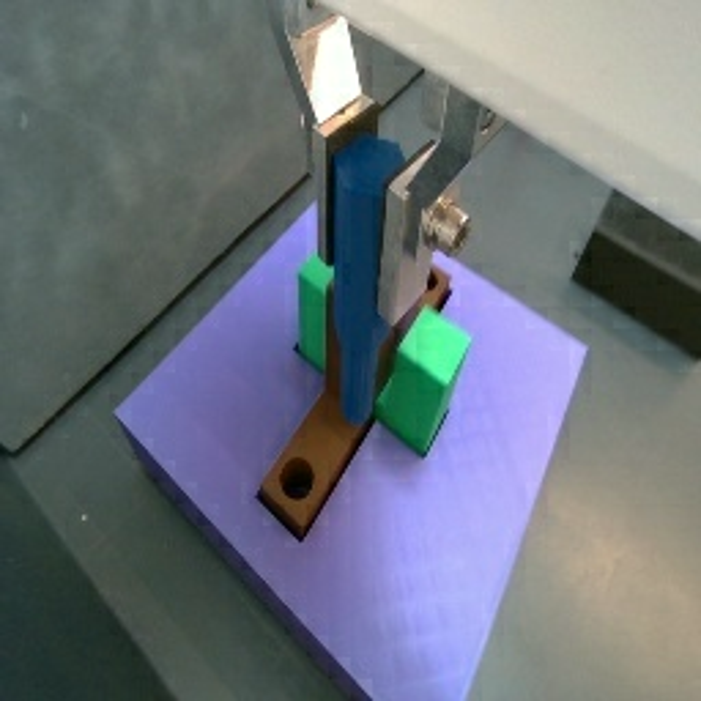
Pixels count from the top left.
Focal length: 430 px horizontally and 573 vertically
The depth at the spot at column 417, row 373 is 0.228 metres.
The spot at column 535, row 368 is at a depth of 0.296 metres.
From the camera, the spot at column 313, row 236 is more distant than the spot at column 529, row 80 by 0.286 metres.
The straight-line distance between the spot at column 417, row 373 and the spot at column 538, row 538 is 0.145 metres.
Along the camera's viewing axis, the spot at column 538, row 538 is 0.295 metres out.
